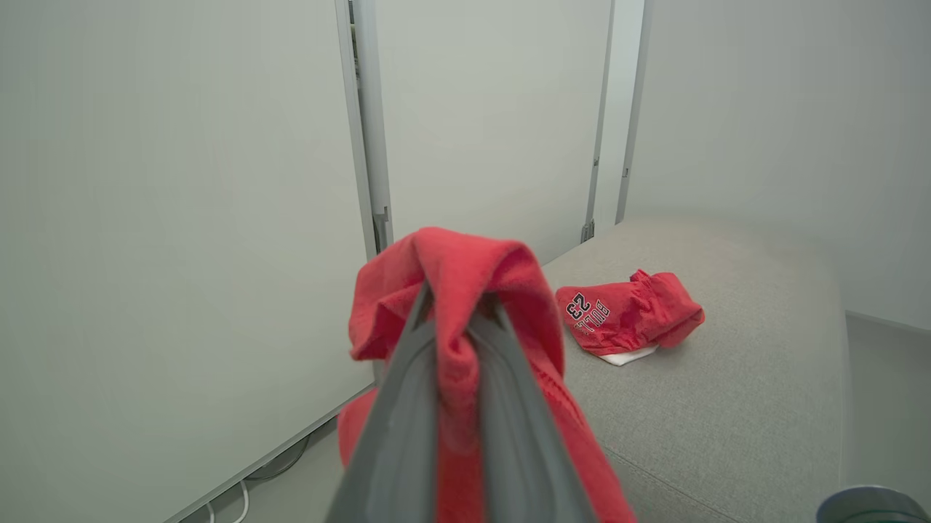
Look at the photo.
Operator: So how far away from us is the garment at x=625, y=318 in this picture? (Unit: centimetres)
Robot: 49.3 centimetres
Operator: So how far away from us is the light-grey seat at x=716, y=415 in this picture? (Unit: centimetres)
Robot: 40.1 centimetres
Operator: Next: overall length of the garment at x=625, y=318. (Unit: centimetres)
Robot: 16.7 centimetres
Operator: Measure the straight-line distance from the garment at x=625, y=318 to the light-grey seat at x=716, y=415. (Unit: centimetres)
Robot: 14.9 centimetres
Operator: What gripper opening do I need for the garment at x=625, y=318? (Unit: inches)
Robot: 4.1 inches
